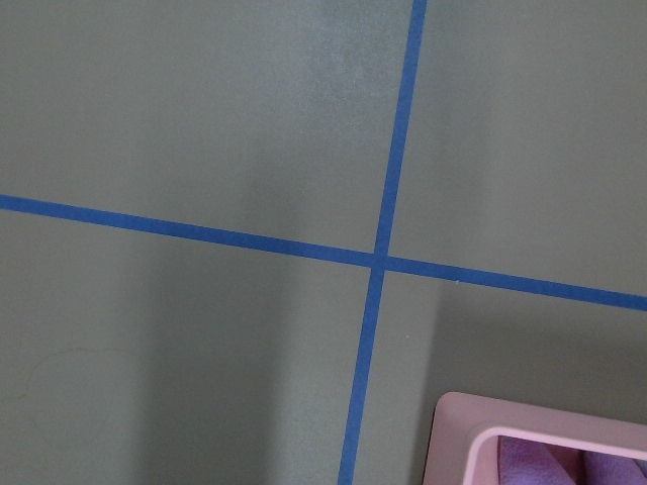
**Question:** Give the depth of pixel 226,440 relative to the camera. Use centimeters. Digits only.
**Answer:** 32.5

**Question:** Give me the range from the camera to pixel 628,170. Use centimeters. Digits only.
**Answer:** 33.4

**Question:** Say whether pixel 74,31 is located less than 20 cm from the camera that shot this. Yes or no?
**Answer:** no

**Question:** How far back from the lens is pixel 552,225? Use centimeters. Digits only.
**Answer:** 33.2

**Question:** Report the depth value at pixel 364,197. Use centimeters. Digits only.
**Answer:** 33.3

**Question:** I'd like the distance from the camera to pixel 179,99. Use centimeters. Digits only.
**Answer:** 33.5

